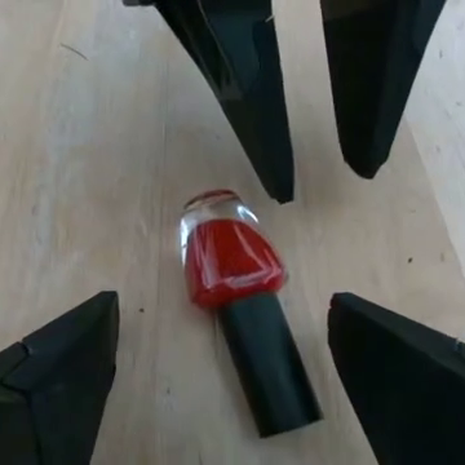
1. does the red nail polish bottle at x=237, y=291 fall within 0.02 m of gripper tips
Yep.
